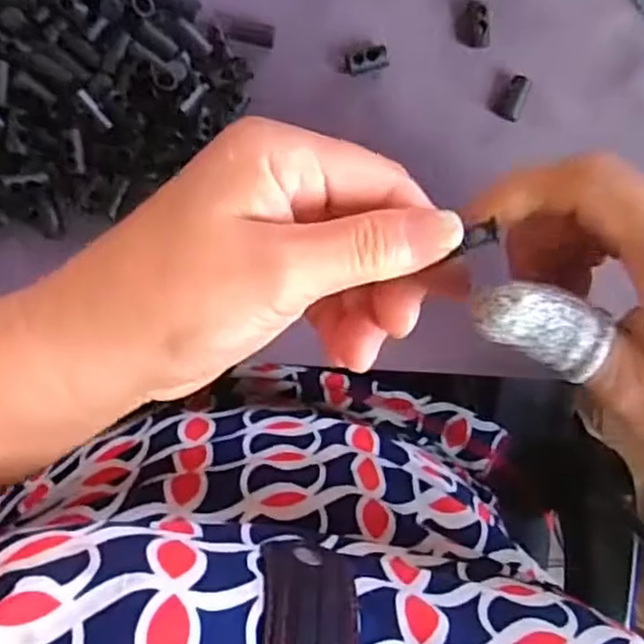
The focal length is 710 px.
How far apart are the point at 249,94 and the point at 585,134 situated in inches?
5.96

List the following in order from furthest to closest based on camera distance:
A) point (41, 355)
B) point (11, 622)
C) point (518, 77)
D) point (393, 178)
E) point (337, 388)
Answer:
point (337, 388)
point (518, 77)
point (393, 178)
point (41, 355)
point (11, 622)

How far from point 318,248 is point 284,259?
0.42 inches

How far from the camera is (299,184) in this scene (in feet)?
0.701

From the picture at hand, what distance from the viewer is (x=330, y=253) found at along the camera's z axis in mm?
204

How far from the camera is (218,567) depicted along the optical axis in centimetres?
21.2

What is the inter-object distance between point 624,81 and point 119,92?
223 mm

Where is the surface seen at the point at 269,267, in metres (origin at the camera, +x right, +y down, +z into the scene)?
(-0.014, -0.015, 0.198)

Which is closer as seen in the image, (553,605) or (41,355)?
(41,355)

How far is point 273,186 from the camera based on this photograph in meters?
0.209

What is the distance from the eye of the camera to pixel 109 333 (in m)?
0.197

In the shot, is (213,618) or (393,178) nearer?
(213,618)

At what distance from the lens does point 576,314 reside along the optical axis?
0.213m

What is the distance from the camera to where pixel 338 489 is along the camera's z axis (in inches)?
11.74

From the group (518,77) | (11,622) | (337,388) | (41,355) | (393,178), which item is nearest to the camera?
(11,622)

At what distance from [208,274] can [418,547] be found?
0.154m

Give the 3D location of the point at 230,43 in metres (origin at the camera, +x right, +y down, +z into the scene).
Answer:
(-0.038, -0.117, 0.316)

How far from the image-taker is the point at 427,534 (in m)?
0.291

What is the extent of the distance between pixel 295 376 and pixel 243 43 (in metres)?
0.176

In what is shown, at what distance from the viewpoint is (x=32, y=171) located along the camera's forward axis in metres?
0.308

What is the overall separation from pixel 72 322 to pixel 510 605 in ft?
0.538

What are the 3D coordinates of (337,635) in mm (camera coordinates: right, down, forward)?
(4, 92, 203)

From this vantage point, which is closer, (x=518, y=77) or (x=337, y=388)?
(x=518, y=77)
